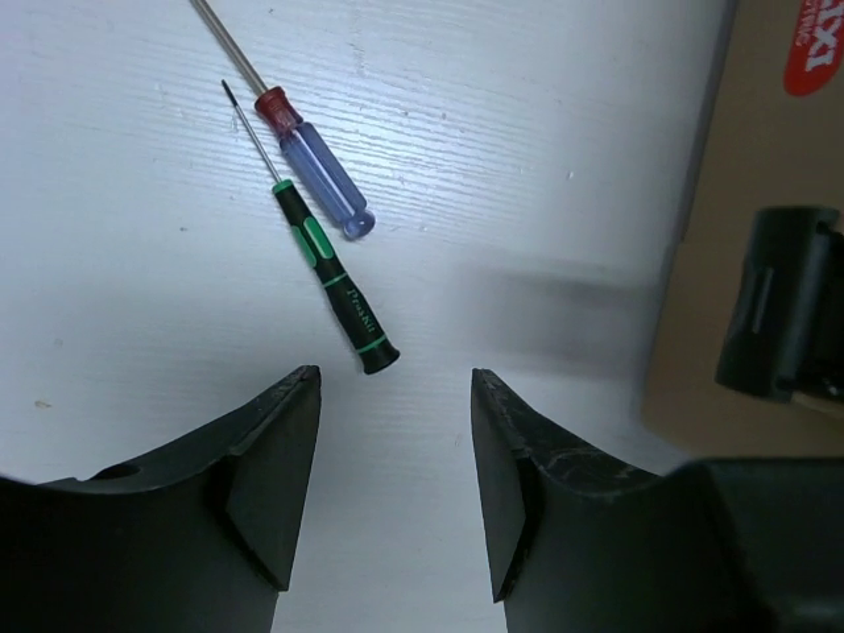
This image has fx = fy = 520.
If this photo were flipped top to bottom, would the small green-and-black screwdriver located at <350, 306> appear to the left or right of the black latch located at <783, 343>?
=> left
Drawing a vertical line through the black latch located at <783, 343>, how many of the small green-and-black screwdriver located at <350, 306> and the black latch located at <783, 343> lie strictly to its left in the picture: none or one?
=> one
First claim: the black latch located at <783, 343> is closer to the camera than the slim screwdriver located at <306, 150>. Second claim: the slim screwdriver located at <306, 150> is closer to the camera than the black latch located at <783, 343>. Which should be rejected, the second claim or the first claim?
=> the second claim
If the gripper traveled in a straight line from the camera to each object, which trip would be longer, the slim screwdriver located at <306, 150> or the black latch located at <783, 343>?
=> the slim screwdriver
